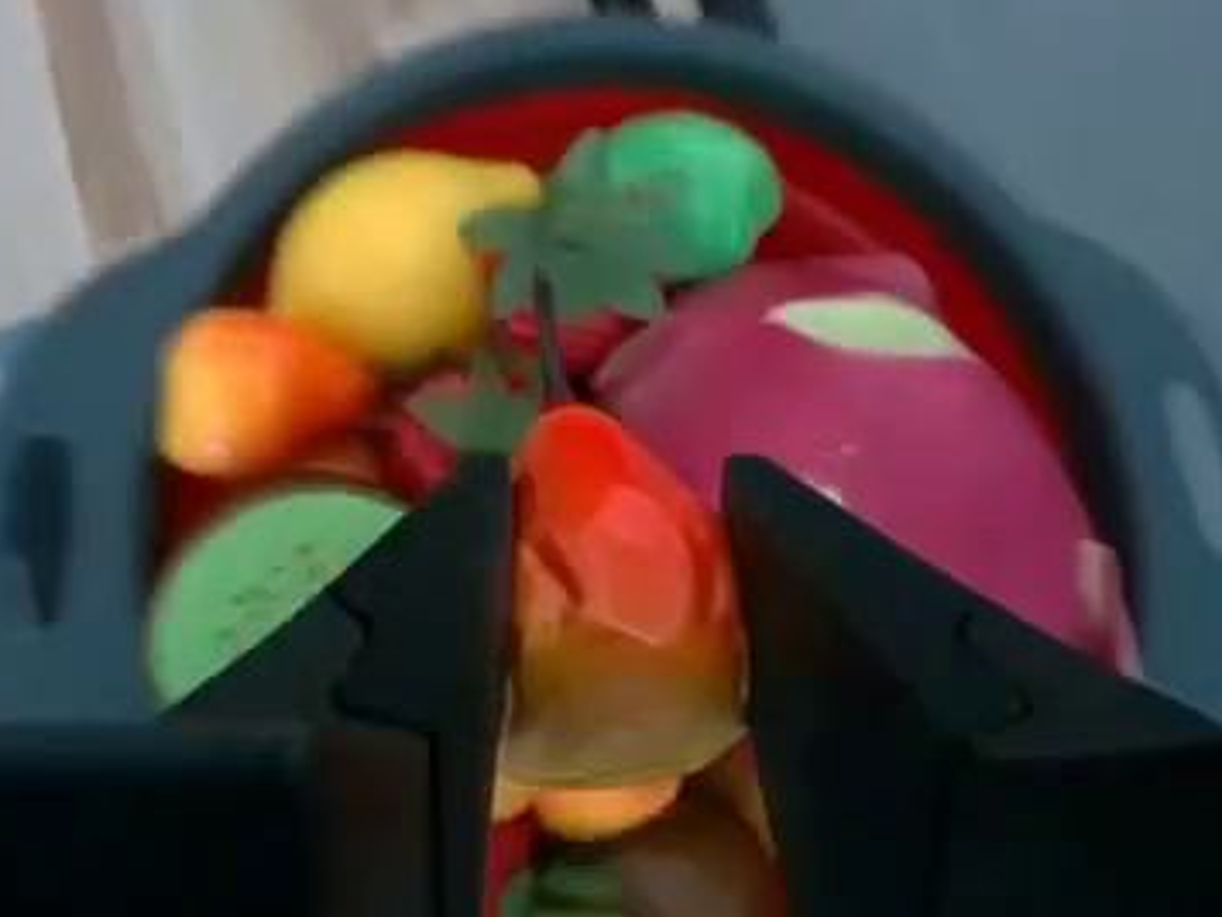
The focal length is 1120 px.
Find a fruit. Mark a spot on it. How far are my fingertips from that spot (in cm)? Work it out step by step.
Where the fingertips would meet: pixel (620, 502), depth: about 10.9 cm
Fruit: pixel (379, 276), depth: about 20.6 cm
Ahead = object depth - fingertip depth = 20.6 - 10.9 = 9.7 cm
Right of the fingertips: about -3.5 cm
Down from the fingertips: about -2.5 cm
Total distance = sqrt(ahead^2 + right^2 + down^2) = sqrt(9.7^2 + (-3.5)^2 + (-2.5)^2) = 10.6 cm
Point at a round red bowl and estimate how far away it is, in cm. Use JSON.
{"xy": [492, 97], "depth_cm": 23.3}
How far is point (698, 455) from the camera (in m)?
0.186
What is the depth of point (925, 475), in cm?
17.4
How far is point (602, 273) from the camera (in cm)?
20.3
